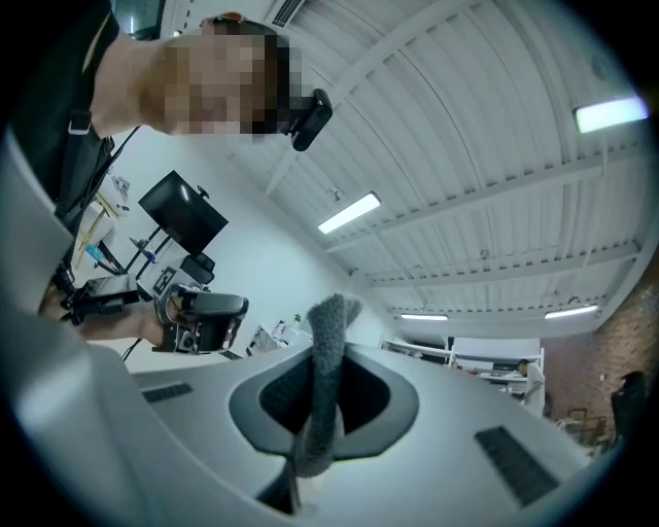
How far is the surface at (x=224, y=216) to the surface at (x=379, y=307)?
That's roughly 4.32m.

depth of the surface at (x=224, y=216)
2.37m, roughly.

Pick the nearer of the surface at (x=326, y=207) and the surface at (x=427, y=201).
The surface at (x=427, y=201) is in front.

